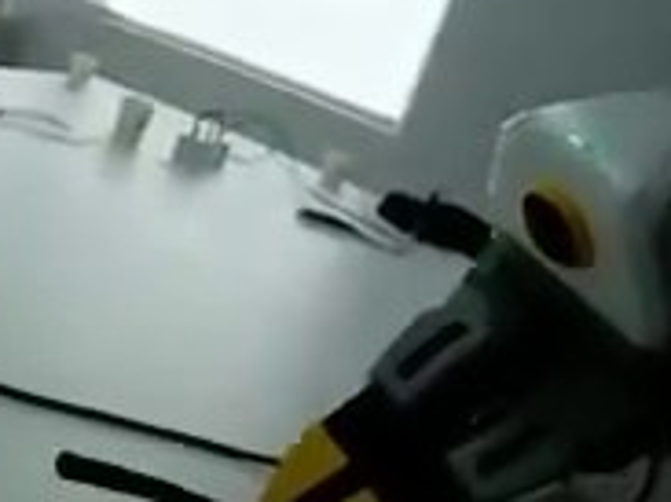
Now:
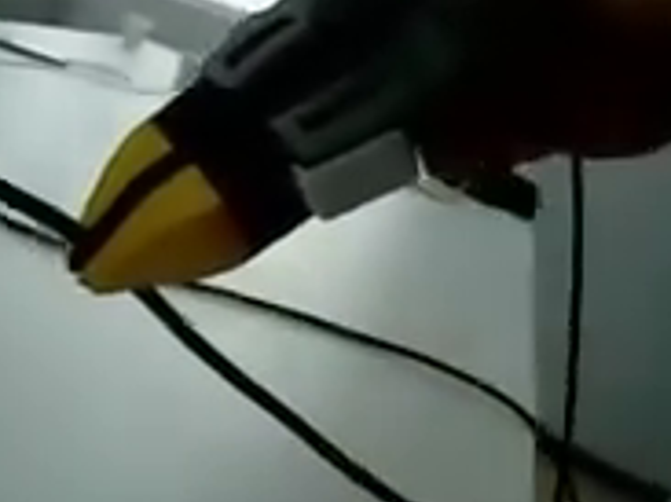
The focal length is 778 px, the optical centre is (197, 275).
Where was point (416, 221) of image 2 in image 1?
[353, 268]
